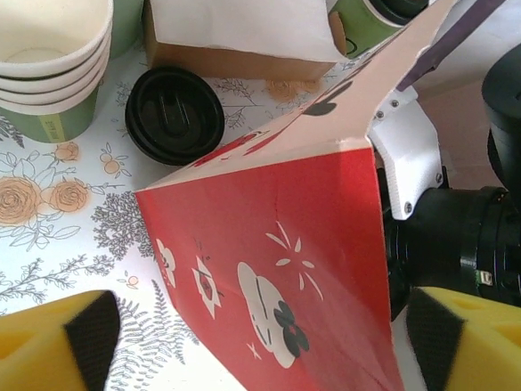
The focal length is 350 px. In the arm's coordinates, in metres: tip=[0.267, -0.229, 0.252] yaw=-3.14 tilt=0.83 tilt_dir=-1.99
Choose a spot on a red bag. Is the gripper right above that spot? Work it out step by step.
Red bag: pixel (279, 240)
Going straight down, the gripper lands at: (148, 289)
Offset right in the picture ≈ 0.010 m
Offset up in the picture ≈ 0.018 m
Picture right, in the arm's axes = (cos(yaw), sin(yaw)) = (cos(-3.14), sin(-3.14)) = (-1.000, -0.002)
Picture up, in the arm's axes = (-sin(yaw), cos(yaw)) = (0.002, -1.000)
Move = offset right × picture right + offset up × picture up = 0.010 × (-1.000, -0.002) + 0.018 × (0.002, -1.000) = (-0.010, -0.018) m
Goal = tip + move = (0.267, -0.229) + (-0.010, -0.018) = (0.257, -0.247) m
Distance to move = √((-0.010)² + (-0.018)²) = 0.021 m
Lined up (within 0.02 m)? 0.021 ≥ 0.02, so no
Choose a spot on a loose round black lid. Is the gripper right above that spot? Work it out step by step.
Loose round black lid: pixel (175, 115)
Going straight down, the gripper lands at: (148, 289)
Offset right in the picture ≈ 0.008 m
Offset up in the picture ≈ 0.155 m
Picture right, in the arm's axes = (cos(yaw), sin(yaw)) = (cos(-3.14), sin(-3.14)) = (-1.000, -0.002)
Picture up, in the arm's axes = (-sin(yaw), cos(yaw)) = (0.002, -1.000)
Move = offset right × picture right + offset up × picture up = 0.008 × (-1.000, -0.002) + 0.155 × (0.002, -1.000) = (-0.008, -0.155) m
Goal = tip + move = (0.267, -0.229) + (-0.008, -0.155) = (0.259, -0.384) m
Distance to move = √((-0.008)² + (-0.155)²) = 0.155 m
Lined up (within 0.02 m)? 0.155 ≥ 0.02, so no
